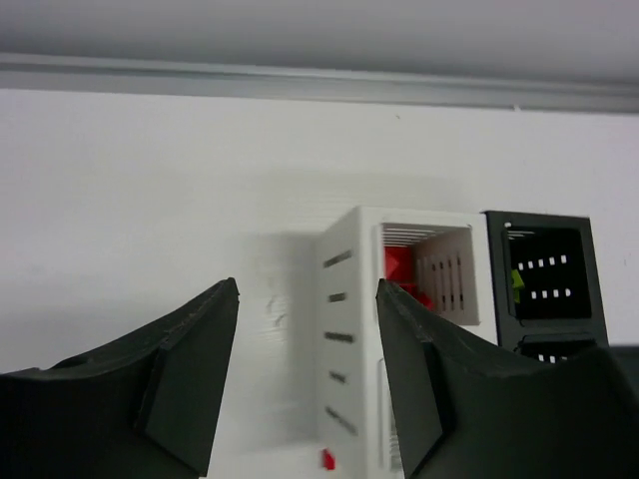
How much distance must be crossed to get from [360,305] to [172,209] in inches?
8.22

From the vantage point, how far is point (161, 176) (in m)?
0.37

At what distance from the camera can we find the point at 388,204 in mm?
434

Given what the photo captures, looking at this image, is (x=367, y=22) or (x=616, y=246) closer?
(x=367, y=22)

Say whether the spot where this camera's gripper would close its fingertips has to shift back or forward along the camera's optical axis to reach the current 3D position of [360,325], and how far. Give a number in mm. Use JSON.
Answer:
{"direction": "forward", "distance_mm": 117}

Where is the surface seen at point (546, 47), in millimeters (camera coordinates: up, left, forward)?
(236, -274, 475)

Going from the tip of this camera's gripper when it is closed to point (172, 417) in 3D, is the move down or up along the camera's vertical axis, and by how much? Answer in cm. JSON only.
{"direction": "down", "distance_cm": 2.0}

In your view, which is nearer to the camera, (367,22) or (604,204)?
(367,22)

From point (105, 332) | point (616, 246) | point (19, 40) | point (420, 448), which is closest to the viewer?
point (420, 448)

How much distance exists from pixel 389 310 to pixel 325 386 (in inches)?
9.72

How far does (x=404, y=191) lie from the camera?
0.44 m

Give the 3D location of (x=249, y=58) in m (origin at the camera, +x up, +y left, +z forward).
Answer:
(0.199, 0.081, 0.427)

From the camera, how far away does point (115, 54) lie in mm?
387

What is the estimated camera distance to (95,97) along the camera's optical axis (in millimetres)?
366

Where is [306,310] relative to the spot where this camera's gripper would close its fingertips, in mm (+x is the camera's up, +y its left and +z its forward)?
(-51, 10, 235)

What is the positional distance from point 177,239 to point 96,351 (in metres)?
0.30

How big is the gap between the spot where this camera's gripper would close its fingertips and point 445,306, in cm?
21.3

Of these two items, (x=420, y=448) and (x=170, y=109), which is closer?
(x=420, y=448)

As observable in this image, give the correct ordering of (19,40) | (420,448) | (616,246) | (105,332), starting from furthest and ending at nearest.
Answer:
(616,246) > (19,40) > (105,332) > (420,448)

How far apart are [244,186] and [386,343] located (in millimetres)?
298

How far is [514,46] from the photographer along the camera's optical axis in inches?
18.40

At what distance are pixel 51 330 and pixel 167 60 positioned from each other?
0.28m

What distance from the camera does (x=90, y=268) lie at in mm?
338

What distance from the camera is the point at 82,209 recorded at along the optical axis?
0.35 meters

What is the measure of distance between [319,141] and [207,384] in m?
0.35

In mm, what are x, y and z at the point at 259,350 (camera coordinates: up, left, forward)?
(-103, 60, 364)

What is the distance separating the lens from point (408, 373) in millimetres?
94
